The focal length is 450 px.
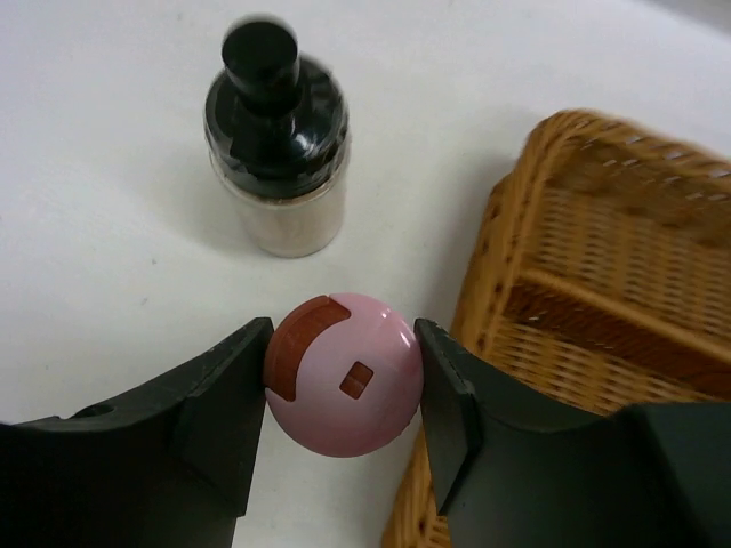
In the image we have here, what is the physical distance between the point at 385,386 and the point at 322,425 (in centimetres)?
2.0

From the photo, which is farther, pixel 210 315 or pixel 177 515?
pixel 210 315

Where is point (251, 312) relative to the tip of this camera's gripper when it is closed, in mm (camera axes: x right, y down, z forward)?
(-57, 2, 113)

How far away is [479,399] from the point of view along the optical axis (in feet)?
0.26

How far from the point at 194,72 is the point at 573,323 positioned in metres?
0.29

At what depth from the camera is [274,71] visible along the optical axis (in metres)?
0.14

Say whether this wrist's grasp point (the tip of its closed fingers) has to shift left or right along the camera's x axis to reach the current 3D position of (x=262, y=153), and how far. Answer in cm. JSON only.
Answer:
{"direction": "left", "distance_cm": 3.1}

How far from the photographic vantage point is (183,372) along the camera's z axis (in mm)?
97

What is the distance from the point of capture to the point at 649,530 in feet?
0.12

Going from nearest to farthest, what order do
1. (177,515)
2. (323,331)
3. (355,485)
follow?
(177,515) < (323,331) < (355,485)

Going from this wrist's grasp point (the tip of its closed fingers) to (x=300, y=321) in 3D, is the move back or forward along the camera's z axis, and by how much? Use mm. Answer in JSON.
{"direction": "back", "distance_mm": 27}

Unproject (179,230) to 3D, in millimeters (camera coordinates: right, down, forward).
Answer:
(-108, -31, 271)

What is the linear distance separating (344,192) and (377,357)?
134 millimetres

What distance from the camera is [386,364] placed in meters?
0.12

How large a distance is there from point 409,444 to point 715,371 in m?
0.17

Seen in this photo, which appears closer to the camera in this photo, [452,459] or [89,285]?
[452,459]

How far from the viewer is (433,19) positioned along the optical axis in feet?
1.06

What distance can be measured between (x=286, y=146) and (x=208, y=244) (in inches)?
4.86

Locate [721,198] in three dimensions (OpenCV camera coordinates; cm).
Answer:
(20.4, -4.6, 24.7)

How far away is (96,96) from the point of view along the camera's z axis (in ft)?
0.95

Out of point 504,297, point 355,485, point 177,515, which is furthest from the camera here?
point 355,485

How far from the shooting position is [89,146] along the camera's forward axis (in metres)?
0.28

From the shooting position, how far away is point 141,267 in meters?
0.26

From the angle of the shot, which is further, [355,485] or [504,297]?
[355,485]

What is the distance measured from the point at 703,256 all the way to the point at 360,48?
267 millimetres

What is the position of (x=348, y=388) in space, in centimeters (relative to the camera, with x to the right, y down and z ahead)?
(-0.2, 2.9, 12.0)

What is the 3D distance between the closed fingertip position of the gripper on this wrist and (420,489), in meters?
0.09
